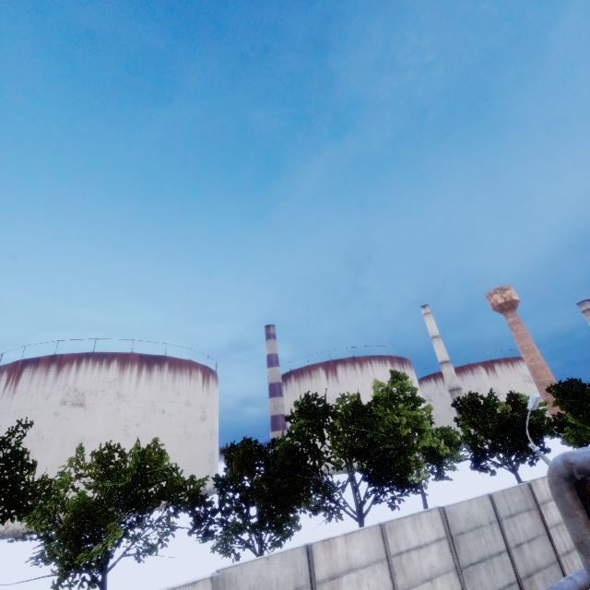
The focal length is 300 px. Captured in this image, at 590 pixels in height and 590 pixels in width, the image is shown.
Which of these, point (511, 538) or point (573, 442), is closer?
point (511, 538)

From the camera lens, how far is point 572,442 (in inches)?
954

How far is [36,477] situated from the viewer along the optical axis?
52.0 metres

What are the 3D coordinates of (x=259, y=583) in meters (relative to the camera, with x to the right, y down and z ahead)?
(-0.99, 8.06, 8.25)

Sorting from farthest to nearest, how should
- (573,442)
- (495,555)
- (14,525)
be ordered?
(14,525), (573,442), (495,555)

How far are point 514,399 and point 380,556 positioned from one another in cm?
1813

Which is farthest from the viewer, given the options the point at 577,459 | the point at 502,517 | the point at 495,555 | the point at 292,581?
the point at 502,517

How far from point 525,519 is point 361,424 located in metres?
7.78

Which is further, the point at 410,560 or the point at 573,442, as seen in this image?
the point at 573,442

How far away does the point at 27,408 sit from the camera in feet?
188

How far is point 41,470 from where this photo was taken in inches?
2067

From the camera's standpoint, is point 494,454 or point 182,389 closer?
point 494,454

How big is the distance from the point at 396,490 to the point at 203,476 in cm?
7011

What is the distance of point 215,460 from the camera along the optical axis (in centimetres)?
7719

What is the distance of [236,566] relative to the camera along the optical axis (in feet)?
26.9

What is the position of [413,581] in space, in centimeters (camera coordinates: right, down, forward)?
(398, 961, 991)

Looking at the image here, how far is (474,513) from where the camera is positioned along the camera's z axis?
11914 mm

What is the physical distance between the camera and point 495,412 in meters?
22.3

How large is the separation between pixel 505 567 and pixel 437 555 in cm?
335

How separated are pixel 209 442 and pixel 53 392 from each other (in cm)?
3621

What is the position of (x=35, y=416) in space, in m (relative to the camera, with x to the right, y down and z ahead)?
(-49.56, 23.15, 56.34)

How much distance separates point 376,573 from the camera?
956 centimetres

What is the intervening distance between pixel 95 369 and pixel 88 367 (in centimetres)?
128
